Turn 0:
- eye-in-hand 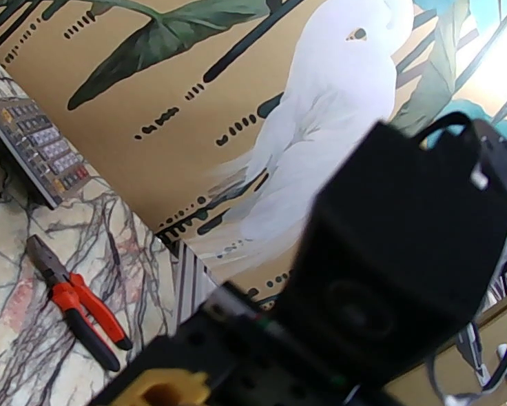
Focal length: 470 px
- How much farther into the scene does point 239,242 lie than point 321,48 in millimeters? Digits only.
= 144
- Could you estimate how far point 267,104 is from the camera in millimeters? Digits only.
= 693
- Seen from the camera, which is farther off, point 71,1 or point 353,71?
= point 353,71
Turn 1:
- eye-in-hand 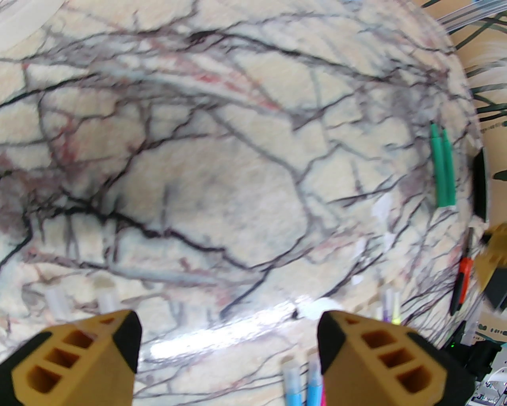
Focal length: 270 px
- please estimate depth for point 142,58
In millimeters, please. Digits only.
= 163
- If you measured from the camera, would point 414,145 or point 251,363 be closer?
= point 251,363
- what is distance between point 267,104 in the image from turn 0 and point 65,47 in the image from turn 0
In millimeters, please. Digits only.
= 315
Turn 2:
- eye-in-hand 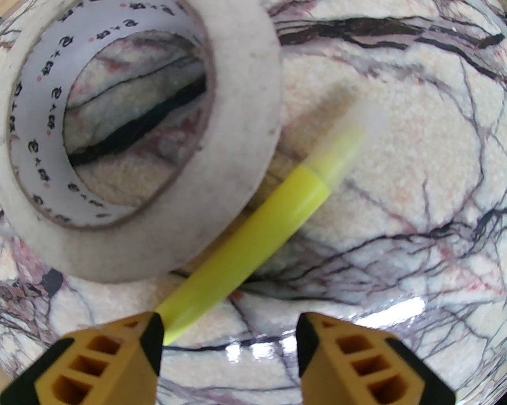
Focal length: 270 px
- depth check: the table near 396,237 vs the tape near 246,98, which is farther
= table
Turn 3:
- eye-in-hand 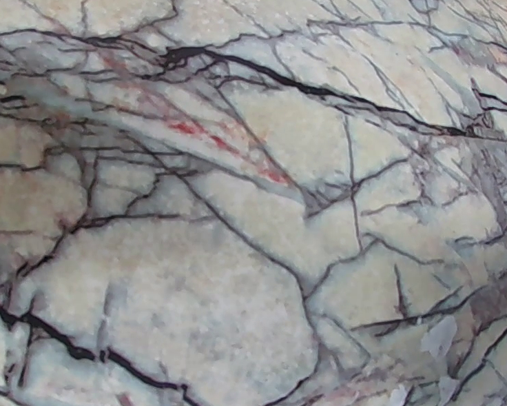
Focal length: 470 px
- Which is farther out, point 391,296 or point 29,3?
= point 391,296
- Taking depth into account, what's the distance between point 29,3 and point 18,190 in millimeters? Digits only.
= 98
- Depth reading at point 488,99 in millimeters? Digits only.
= 336
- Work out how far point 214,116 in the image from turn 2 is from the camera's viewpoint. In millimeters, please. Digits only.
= 61
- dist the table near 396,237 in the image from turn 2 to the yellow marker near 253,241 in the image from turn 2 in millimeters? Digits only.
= 64
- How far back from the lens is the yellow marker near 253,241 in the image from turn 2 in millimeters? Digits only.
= 89
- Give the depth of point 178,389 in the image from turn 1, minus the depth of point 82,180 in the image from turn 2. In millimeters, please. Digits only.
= 57
